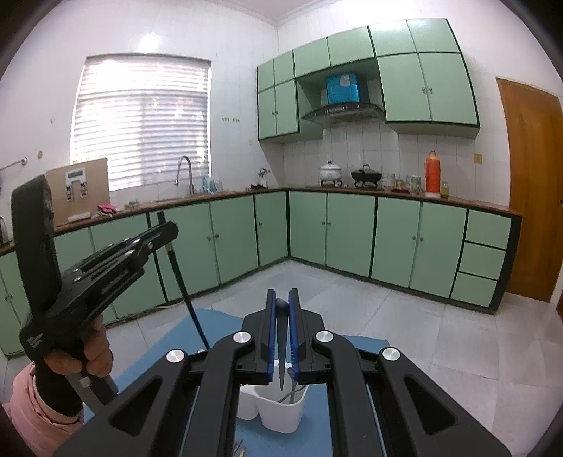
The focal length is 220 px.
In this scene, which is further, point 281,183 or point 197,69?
point 281,183

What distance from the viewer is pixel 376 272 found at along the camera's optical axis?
1688mm

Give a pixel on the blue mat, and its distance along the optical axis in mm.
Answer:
(175, 338), 499 mm

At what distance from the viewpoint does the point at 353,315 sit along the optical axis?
4.454 ft

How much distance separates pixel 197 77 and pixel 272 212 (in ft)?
5.607

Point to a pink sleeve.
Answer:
(28,411)

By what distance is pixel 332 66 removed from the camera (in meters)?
1.506

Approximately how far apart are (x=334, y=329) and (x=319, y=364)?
4.341 ft

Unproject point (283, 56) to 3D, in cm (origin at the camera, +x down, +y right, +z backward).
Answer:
(-210.1, 2.4, -181.2)

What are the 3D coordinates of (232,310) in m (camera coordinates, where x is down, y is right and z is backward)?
(0.510, -0.356, -1.482)

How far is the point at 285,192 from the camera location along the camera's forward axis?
7.128 ft

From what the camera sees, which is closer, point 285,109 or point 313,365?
point 313,365

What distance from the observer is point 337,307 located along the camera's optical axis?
4.801 feet

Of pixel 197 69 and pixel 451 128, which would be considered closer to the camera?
pixel 451 128

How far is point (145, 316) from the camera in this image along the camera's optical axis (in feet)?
4.363

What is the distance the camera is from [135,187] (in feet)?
5.095

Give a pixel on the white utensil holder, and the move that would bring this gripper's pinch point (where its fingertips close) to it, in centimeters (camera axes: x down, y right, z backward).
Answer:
(278,414), offset (21.4, -0.5, -10.7)

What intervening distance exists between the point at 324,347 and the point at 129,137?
6.958 ft

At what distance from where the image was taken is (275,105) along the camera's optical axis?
6.913ft

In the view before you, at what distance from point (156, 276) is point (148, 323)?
357 millimetres
